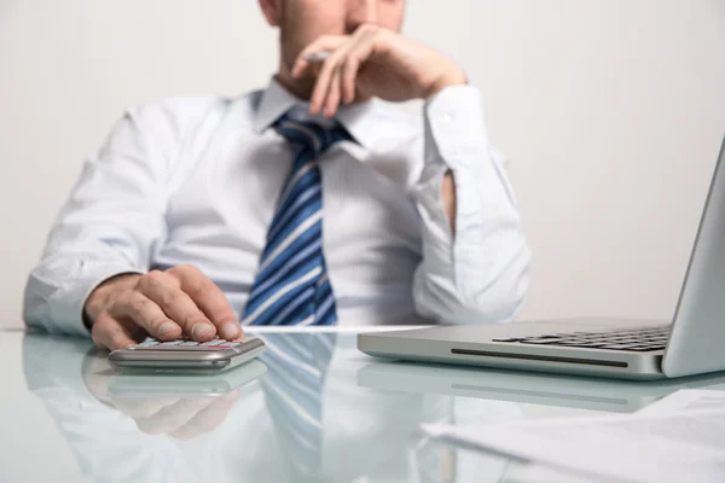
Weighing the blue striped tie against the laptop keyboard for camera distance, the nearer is the laptop keyboard.
